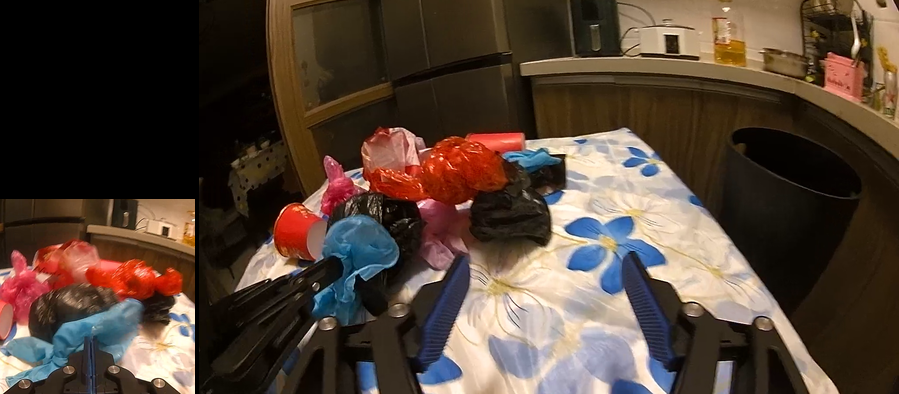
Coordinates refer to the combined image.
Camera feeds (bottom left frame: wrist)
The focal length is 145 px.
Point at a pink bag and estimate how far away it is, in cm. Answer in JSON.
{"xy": [21, 289], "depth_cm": 19.6}
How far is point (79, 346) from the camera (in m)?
0.123
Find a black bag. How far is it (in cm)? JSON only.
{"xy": [68, 305], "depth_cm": 14.5}
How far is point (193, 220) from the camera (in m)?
0.822
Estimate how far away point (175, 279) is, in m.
0.174
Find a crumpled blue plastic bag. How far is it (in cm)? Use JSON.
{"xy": [91, 326], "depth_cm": 12.3}
